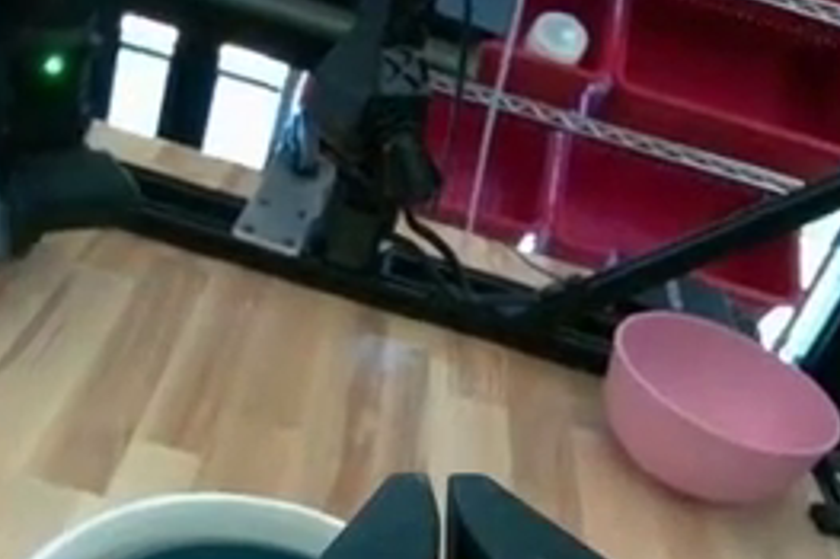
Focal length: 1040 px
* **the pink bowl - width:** 12.9 cm
